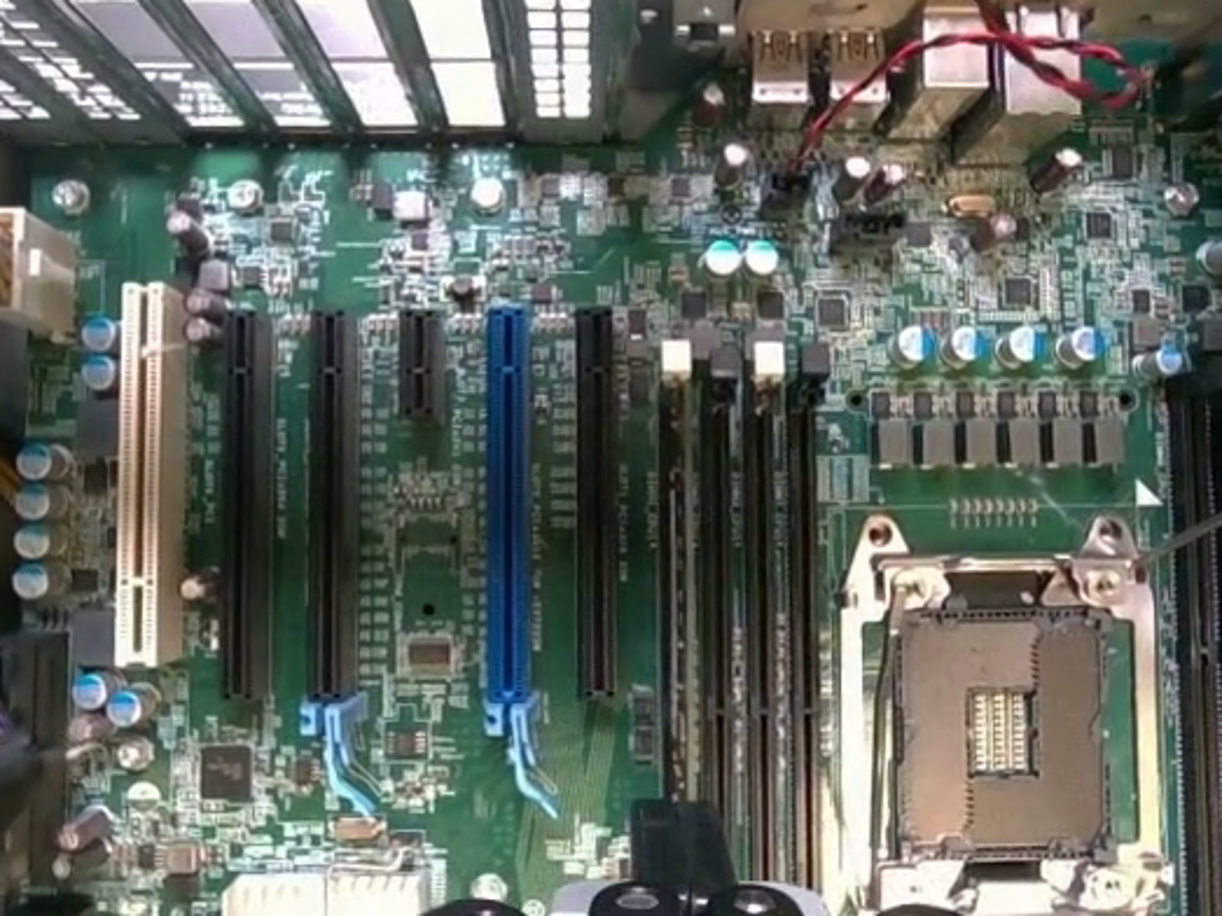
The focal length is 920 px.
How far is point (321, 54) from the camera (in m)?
0.18
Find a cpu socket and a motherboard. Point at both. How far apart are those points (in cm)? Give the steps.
Cpu socket: pixel (1005, 727), depth ≈ 21.8 cm
Motherboard: pixel (442, 496), depth ≈ 21.9 cm
Offset across the image ≈ 14.5 cm
Depth offset = 21.9 - 21.8 = 0.1 cm
Straight-line distance = sqrt(offset across the image^2 + depth offset^2) = sqrt(14.5^2 + 0.1^2) = 14.5 cm
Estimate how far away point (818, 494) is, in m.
0.22
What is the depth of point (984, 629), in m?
0.22
